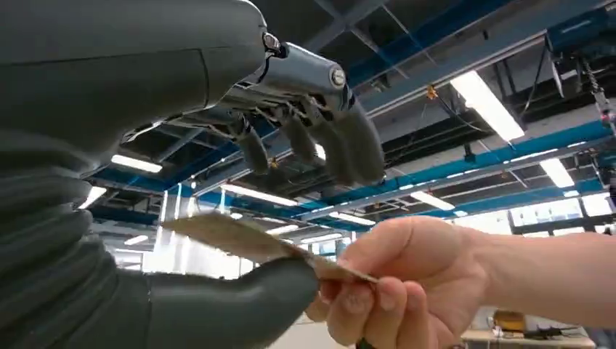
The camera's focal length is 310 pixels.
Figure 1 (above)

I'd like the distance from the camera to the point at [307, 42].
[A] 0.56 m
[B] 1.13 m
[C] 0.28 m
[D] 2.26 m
[D] 2.26 m
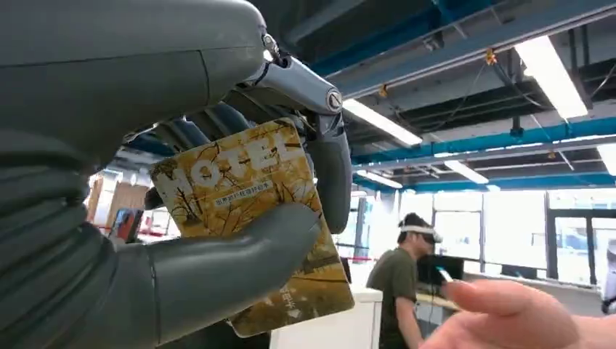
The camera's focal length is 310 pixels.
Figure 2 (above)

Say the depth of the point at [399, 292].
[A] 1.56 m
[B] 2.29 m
[A] 1.56 m
